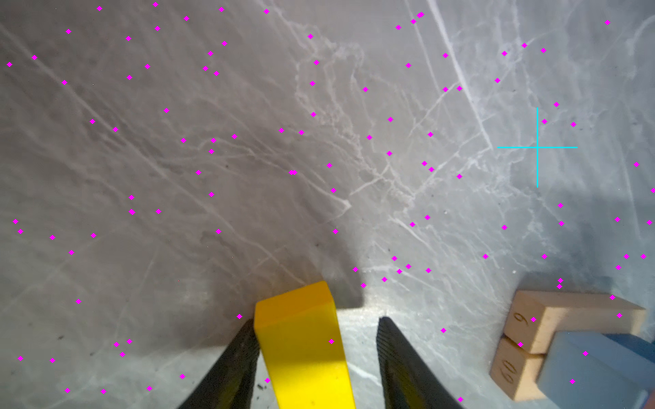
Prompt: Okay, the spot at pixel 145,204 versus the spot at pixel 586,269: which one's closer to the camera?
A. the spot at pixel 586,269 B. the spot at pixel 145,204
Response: B

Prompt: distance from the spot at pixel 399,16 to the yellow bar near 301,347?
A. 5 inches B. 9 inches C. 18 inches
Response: A

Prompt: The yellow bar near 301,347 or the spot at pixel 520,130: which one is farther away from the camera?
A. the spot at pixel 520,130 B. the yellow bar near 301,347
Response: A

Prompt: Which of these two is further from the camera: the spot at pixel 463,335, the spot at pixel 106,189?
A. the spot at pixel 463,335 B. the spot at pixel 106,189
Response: A

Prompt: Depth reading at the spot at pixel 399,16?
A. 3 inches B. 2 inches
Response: A

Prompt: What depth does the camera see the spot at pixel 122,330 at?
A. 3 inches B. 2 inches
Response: A

